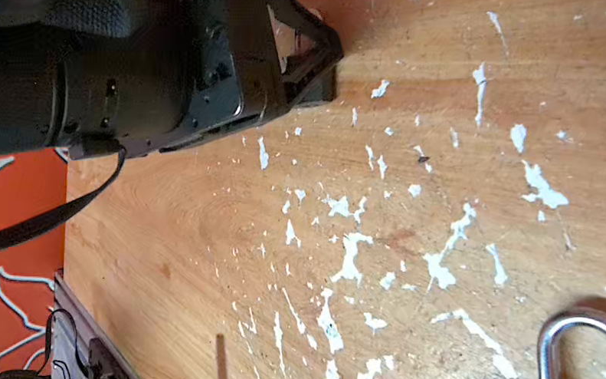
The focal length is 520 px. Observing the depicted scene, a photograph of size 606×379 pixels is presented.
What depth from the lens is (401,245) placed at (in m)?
0.252

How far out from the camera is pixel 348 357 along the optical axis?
279mm

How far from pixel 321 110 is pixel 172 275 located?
22.4 centimetres

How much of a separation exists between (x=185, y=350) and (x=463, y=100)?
11.94 inches

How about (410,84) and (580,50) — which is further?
(410,84)

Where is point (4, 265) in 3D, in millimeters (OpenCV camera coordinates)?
(-450, 107, 724)

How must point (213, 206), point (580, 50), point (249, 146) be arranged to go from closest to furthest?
point (580, 50), point (249, 146), point (213, 206)

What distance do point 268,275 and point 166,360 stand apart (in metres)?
0.181

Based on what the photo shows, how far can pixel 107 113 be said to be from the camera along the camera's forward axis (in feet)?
0.589

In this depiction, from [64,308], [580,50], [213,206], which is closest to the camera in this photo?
[580,50]

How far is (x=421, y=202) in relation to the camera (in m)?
0.243

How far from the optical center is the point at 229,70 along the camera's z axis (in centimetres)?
19.3

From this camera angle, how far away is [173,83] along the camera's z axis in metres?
0.198

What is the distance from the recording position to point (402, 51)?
24.9cm

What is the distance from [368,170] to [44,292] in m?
0.688

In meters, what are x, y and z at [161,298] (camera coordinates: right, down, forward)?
(-0.131, 0.093, 0.459)

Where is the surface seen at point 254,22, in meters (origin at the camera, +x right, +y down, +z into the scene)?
(-0.020, -0.062, 0.203)

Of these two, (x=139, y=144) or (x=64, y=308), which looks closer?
(x=139, y=144)

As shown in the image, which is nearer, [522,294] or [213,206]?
[522,294]

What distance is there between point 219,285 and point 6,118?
0.246 meters

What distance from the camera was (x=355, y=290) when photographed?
275mm

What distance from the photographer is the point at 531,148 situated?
0.671ft
